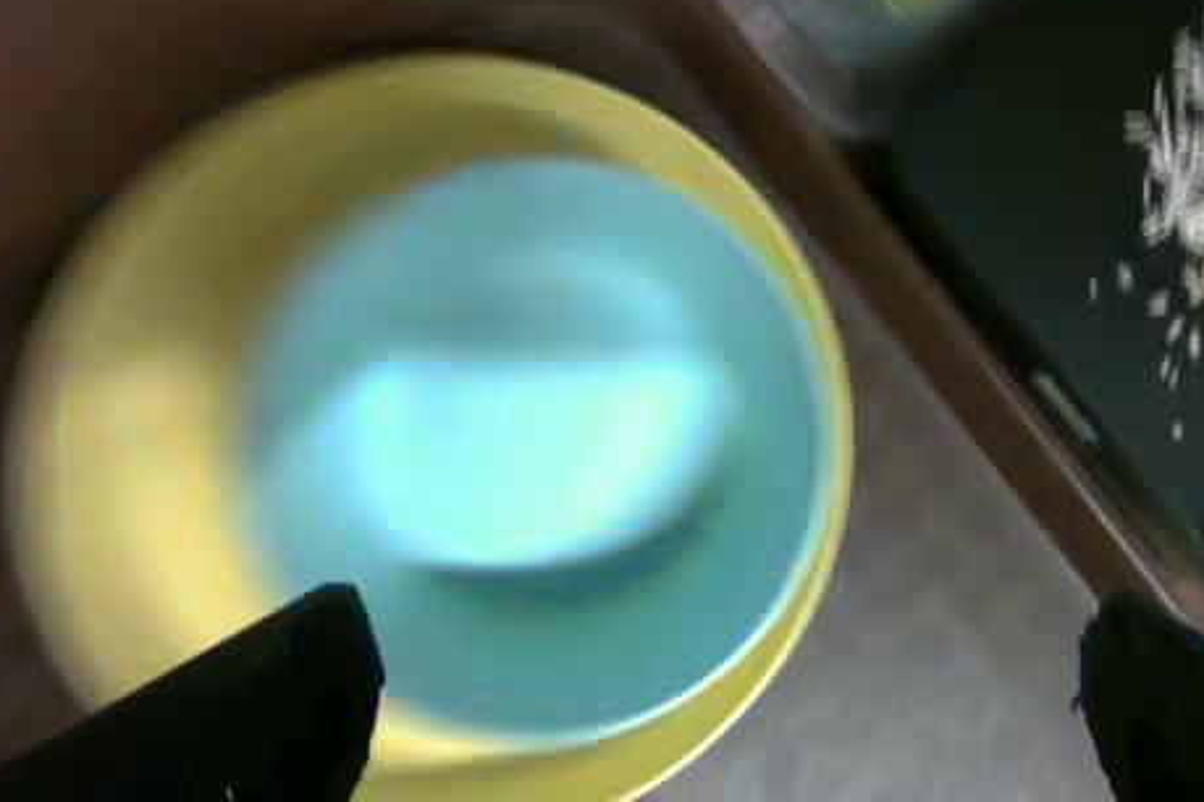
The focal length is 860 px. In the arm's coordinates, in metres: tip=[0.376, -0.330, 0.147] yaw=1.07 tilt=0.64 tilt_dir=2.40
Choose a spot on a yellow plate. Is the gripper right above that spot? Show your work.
Yellow plate: at (150, 588)
Spot straight below the gripper: (637, 540)
Error right in the image ≈ -0.114 m
Error up in the image ≈ -0.011 m
Image right, in the arm's axes = (cos(yaw), sin(yaw)) = (cos(1.07), sin(1.07)) = (0.480, 0.877)
Image up, in the arm's axes = (-sin(yaw), cos(yaw)) = (-0.877, 0.480)
Move = error right × image right + error up × image up = -0.114 × (0.480, 0.877) + (-0.011) × (-0.877, 0.480) = (-0.045, -0.105) m
Target = tip + move = (0.376, -0.330) + (-0.045, -0.105) = (0.331, -0.435) m
Distance to move = √((-0.045)² + (-0.105)²) = 0.114 m
Lined up (within 0.02 m)? 0.114 ≥ 0.02, so no
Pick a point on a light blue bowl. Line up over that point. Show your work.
Light blue bowl: at (541, 263)
Spot straight below the gripper: (637, 540)
Error right in the image ≈ -0.028 m
Error up in the image ≈ 0.071 m
Image right, in the arm's axes = (cos(yaw), sin(yaw)) = (cos(1.07), sin(1.07)) = (0.480, 0.877)
Image up, in the arm's axes = (-sin(yaw), cos(yaw)) = (-0.877, 0.480)
Move = error right × image right + error up × image up = -0.028 × (0.480, 0.877) + 0.071 × (-0.877, 0.480) = (-0.076, 0.010) m
Target = tip + move = (0.376, -0.330) + (-0.076, 0.010) = (0.300, -0.320) m
Distance to move = √((-0.076)² + 0.010²) = 0.077 m
Lined up already (within 0.02 m)? 0.077 ≥ 0.02, so no
